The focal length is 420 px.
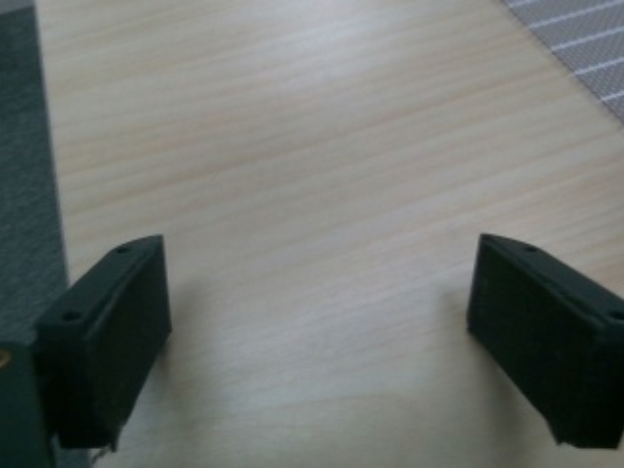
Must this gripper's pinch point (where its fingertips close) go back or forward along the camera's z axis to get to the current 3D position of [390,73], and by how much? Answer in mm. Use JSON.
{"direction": "forward", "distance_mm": 35}

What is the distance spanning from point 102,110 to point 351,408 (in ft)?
0.402

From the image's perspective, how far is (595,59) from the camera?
0.503ft

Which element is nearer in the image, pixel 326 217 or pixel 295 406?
pixel 295 406

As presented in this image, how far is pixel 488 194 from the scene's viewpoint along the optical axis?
127mm

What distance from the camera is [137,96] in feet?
0.467

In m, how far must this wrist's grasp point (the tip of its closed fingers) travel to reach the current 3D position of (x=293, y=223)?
0.014

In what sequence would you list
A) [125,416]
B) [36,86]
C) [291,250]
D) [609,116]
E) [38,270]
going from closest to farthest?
[125,416] → [291,250] → [609,116] → [38,270] → [36,86]

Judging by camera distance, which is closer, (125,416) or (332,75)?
(125,416)

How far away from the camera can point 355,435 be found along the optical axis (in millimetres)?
96

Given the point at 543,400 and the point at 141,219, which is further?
the point at 141,219

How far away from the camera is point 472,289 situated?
0.098 m

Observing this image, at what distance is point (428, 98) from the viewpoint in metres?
0.144

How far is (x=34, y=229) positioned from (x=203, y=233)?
0.888 metres

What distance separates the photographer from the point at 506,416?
99 mm

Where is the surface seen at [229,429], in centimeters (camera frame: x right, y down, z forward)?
(-1.9, 4.5, 9.5)

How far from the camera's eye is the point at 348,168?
5.12 inches

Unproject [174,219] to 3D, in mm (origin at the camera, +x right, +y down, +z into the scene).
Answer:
(-40, -4, 120)

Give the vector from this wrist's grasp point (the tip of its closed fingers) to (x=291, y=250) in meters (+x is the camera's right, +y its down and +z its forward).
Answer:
(-0.006, -0.003, 0.003)

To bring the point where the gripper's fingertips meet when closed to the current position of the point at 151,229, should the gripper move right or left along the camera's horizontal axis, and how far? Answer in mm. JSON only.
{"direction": "left", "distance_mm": 47}

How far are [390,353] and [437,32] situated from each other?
12.0 cm

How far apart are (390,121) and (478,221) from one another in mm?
42

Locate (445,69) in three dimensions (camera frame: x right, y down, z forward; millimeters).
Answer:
(46, -57, 150)

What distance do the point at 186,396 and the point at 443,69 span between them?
0.435 ft

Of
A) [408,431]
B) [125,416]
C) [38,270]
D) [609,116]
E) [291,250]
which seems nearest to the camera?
[125,416]

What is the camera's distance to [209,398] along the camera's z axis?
9.8 centimetres
